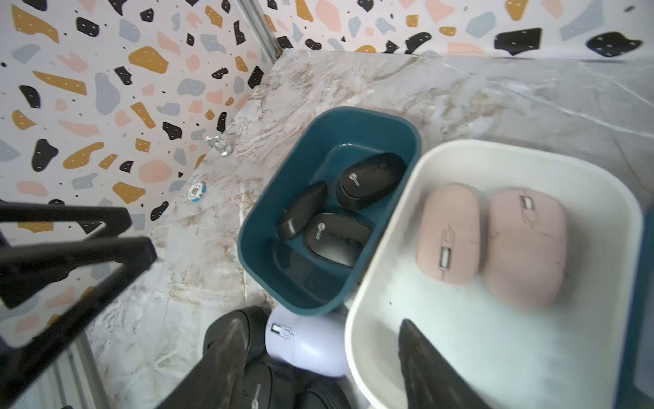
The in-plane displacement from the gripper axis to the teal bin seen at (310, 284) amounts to 17 mm left and 131 mm down.
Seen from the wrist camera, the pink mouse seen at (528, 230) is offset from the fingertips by 187 mm right.
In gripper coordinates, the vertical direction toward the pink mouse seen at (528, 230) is down.
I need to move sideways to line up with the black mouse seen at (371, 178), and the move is 63 mm right.
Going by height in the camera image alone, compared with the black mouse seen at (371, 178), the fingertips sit lower.
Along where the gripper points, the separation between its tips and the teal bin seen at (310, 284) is 158 mm.
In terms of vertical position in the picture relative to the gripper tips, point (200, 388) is further down.
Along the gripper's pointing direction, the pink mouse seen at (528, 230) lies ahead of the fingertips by 115 mm.
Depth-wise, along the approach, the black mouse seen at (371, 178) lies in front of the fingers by 222 mm.
